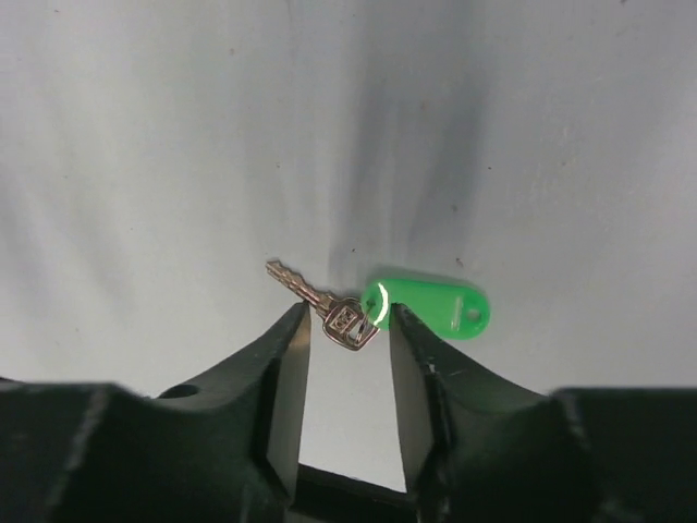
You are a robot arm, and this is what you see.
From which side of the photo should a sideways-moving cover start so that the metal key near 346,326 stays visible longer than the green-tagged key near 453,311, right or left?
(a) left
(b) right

b

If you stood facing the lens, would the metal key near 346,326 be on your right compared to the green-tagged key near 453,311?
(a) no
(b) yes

b

